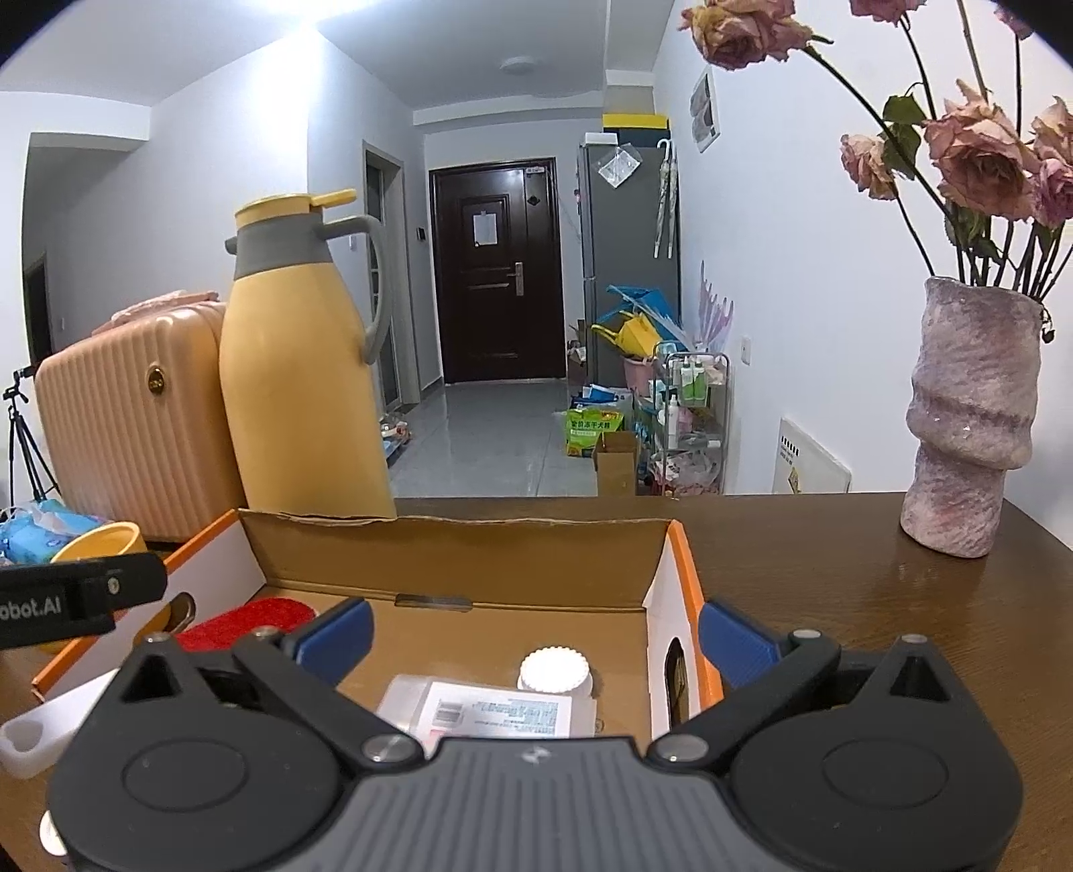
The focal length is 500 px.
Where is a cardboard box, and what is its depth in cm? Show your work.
Pixel: (616, 449)
Opposite edges: (593, 463), (637, 463)
Size in pixels = 637 - 593 = 44 px
Physical size ≈ 18.0 cm
Distance from the camera = focal length × physical size / size in pixels = 500 × 18.0 / 44 = 204.5 cm
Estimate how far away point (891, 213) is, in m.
0.637
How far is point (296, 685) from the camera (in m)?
0.067
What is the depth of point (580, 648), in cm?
29.4
